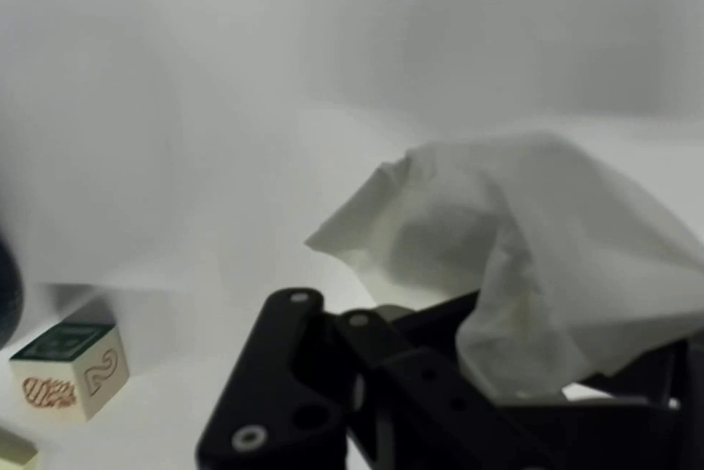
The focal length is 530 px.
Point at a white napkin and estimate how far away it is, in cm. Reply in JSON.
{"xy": [577, 215], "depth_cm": 13.5}
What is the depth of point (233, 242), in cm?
22.6
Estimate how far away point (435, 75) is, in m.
0.192
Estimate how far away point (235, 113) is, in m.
0.207
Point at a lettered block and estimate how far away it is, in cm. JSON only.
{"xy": [70, 372], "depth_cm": 22.3}
